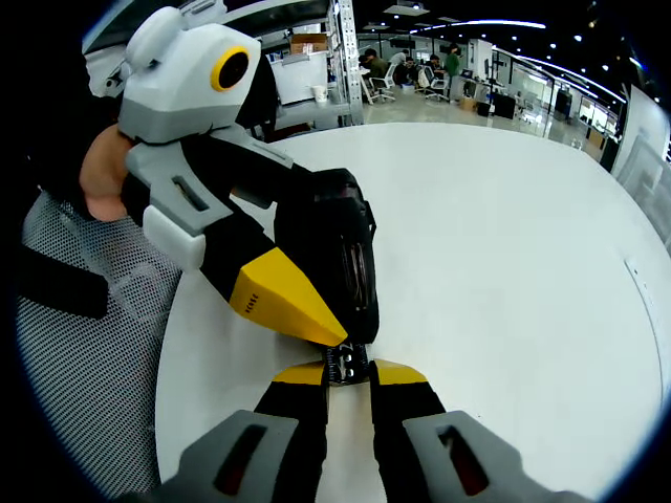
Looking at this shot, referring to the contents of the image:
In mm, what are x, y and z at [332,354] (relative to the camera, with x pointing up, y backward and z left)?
(-53, -113, 6)

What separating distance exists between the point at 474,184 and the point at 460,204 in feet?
0.182

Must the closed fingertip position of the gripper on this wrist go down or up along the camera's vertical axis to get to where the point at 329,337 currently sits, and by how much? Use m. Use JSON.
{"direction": "up", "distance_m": 0.029}

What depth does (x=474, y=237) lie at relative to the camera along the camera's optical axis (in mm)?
177

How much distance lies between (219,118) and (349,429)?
0.199 m

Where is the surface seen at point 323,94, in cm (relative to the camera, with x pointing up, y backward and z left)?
(77.1, -84.5, 9.4)

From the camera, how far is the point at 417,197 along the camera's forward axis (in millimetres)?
221

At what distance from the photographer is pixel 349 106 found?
754 millimetres

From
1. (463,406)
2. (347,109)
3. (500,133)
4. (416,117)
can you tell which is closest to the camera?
(463,406)

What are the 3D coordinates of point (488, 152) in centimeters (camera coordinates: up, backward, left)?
(18.3, -29.5, -25.1)

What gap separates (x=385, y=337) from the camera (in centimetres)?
13.3

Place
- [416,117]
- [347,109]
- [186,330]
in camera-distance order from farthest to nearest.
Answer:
[416,117] → [347,109] → [186,330]

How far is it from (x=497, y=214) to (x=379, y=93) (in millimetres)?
4428

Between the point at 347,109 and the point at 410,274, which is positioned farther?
the point at 347,109

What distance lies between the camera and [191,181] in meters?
0.077

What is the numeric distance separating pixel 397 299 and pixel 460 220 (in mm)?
108

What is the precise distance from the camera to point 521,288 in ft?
0.448

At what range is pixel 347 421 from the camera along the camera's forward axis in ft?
0.332

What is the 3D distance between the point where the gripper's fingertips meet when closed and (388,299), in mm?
50

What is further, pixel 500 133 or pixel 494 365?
pixel 500 133

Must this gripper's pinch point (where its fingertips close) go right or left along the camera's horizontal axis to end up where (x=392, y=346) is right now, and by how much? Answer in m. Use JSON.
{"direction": "right", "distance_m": 0.027}

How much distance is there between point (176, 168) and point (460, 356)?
18.8cm

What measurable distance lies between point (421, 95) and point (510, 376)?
5389mm

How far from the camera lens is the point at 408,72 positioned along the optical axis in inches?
139.93

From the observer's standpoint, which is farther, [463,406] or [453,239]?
[453,239]

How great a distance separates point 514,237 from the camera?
0.171 metres

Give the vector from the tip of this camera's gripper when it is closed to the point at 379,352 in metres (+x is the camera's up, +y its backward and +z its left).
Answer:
(0.003, -0.002, -0.018)
